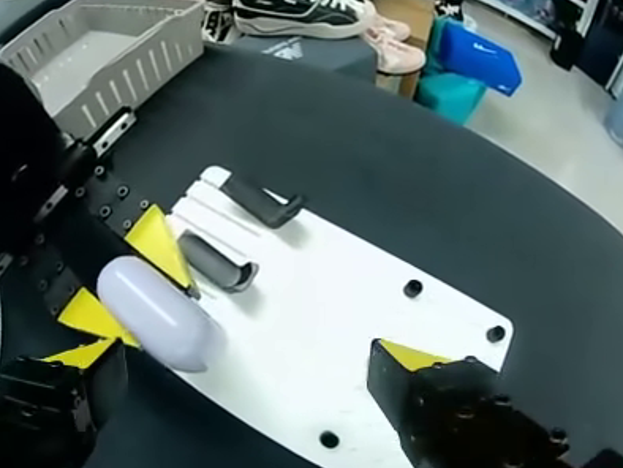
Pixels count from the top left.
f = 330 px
Can you estimate how far the spot at pixel [52, 174] is from the white board seen at [336, 315], in meters? Tell me briefly.
It's about 0.199 m.
How far away does the white board seen at [336, 315] sit from the point where this was shot, in meters? Tell me briefly.
Close to 0.233 m.
How far does the spot at pixel [38, 59] lie from the point of view of this shot, in meters? Tell me briefly.
That's 0.381 m.
does the camera sit more than 0.1 m from the spot at pixel [388, 222]
yes
Please tell me the depth of the spot at pixel [52, 174] as seen from the camera. I need it in meters. Tell me briefly.
About 0.124 m from the camera.
What is the distance between the camera and the spot at pixel [394, 464], in meters? Tell me briefly.
About 0.186 m from the camera.
The spot at pixel [498, 358]: more than 0.5 m from the lens or not?
no
